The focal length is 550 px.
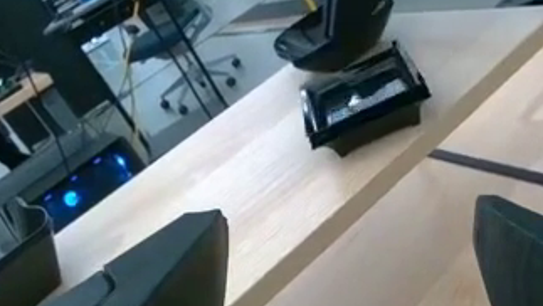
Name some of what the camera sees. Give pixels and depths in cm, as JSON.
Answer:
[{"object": "shelf", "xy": [367, 98], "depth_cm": 27.6}]

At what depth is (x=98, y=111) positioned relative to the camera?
314.8 cm

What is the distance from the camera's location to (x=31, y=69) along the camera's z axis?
9.301 ft

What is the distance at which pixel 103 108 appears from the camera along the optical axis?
3176 millimetres

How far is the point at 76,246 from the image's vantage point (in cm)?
34.6

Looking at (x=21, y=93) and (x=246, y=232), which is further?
(x=21, y=93)

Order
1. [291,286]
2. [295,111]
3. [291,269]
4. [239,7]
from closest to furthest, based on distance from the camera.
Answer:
[291,269] → [295,111] → [291,286] → [239,7]

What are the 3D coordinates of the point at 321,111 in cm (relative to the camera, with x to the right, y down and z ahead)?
(2.7, -2.2, 28.5)

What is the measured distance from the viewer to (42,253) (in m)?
0.299

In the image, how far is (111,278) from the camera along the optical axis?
0.075m

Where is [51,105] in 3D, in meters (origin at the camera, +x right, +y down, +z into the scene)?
(-1.052, -0.232, 2.637)

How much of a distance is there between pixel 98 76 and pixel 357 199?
2988 millimetres

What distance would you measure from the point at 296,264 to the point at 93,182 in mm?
2317

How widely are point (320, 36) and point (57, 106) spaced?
2.539 m

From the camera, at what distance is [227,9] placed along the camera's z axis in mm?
4825

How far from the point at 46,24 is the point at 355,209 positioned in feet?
9.613

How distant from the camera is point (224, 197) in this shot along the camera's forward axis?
0.307 metres

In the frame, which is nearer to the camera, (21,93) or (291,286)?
(291,286)
